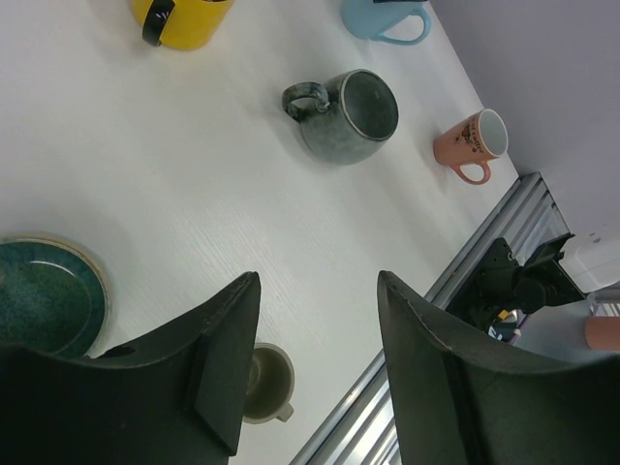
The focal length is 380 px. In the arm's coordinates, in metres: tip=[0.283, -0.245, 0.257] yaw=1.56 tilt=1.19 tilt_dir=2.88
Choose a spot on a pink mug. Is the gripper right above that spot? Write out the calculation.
Pink mug: pixel (477, 140)
Going straight down, the gripper lands at: (183, 308)
Offset right in the picture ≈ 0.347 m
Offset up in the picture ≈ 0.228 m
Picture right, in the arm's axes = (cos(yaw), sin(yaw)) = (cos(1.56), sin(1.56)) = (0.011, 1.000)
Picture up, in the arm's axes = (-sin(yaw), cos(yaw)) = (-1.000, 0.011)
Move = offset right * picture right + offset up * picture up = 0.347 * (0.011, 1.000) + 0.228 * (-1.000, 0.011) = (-0.224, 0.350) m
Goal = tip + move = (0.283, -0.245) + (-0.224, 0.350) = (0.059, 0.105) m
Distance to move = sqrt((-0.224)^2 + 0.350^2) = 0.416 m
Lined up (within 0.02 m)? 0.416 >= 0.02, so no
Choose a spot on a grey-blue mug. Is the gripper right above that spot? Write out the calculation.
Grey-blue mug: pixel (350, 120)
Going straight down, the gripper lands at: (183, 308)
Offset right in the picture ≈ 0.127 m
Offset up in the picture ≈ 0.185 m
Picture right, in the arm's axes = (cos(yaw), sin(yaw)) = (cos(1.56), sin(1.56)) = (0.011, 1.000)
Picture up, in the arm's axes = (-sin(yaw), cos(yaw)) = (-1.000, 0.011)
Move = offset right * picture right + offset up * picture up = 0.127 * (0.011, 1.000) + 0.185 * (-1.000, 0.011) = (-0.184, 0.129) m
Goal = tip + move = (0.283, -0.245) + (-0.184, 0.129) = (0.099, -0.116) m
Distance to move = sqrt((-0.184)^2 + 0.129^2) = 0.225 m
Lined up (within 0.02 m)? 0.225 >= 0.02, so no
